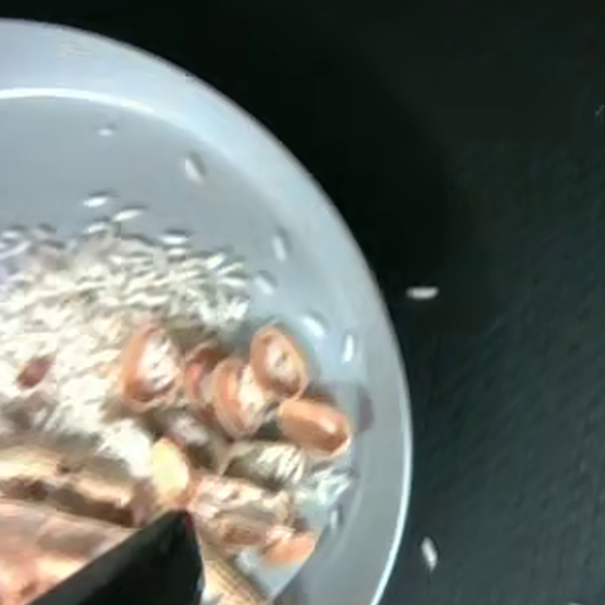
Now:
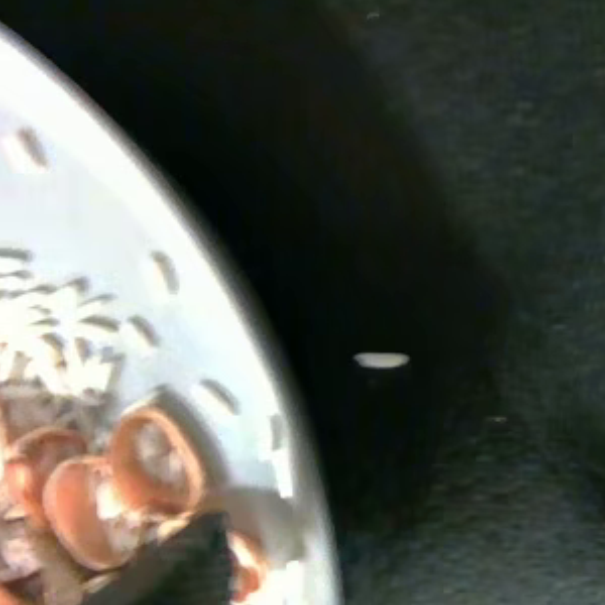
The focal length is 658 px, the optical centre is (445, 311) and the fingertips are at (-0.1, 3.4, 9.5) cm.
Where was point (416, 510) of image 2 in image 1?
[442, 391]
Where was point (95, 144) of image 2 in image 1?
[251, 162]
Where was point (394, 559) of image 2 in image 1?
[429, 424]
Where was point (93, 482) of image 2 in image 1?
[240, 378]
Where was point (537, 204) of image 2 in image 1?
[511, 195]
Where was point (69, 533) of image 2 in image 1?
[224, 410]
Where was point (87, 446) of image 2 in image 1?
[229, 356]
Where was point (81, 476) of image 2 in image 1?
[231, 374]
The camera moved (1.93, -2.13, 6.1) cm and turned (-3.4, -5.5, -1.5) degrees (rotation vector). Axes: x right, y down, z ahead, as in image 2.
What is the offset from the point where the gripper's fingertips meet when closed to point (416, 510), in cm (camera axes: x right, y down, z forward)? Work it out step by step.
Match in image 1: (442, 391)
Lens distortion: small
Without the rotation = (442, 391) rotated by (3.4, 5.5, 1.5) degrees = (504, 353)
Parallax in y = 353 - 510 = -157 px
Pixels from centre = 353 - 311 = 42 px
Depth = (focal length * move down - pixels from centre * move ahead) / parallax = (658 * (-2.13) - 42 * 6.1) / (-157) = (-1401.54 - 256.2) / (-157) = -1657.74 / (-157) = 10.6 cm
Right of the camera = (x - centre x) * depth / focal length = (416 - 445) * 10.6 / 658 = -0.5 cm
Down from the camera = (y - centre y) * depth / focal length = (510 - 311) * 10.6 / 658 = 3.2 cm
From the fingertips = (right, down, depth) - fingertips = (-0.5, 3.2, 10.6) - (-0.1, 3.4, 9.5) = (-0.4, -0.2, 1.1) cm
Would closing now pinch that exact spot? maybe
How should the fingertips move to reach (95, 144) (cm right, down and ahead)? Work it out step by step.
Match in image 1: (251, 162)
Lens distortion: small
Without the rotation = (251, 162) rotated by (3.4, 5.5, 1.5) degrees = (320, 120)
Parallax in x = 320 - 95 = 225 px
Pixels from centre = 320 - 445 = -125 px
Depth = (focal length * move right - pixels from centre * move ahead) / parallax = (658 * 1.93 - (-125) * 6.1) / 225 = (1269.94 - (-762.5)) / 225 = 2032.44 / 225 = 9.0 cm
Right of the camera = (x - centre x) * depth / focal length = (95 - 445) * 9.0 / 658 = -4.8 cm
Down from the camera = (y - centre y) * depth / focal length = (144 - 311) * 9.0 / 658 = -2.3 cm
From the fingertips = (right, down, depth) - fingertips = (-4.8, -2.3, 9.0) - (-0.1, 3.4, 9.5) = (-4.7, -5.7, -0.5) cm
Would closing now pinch that exact spot? no
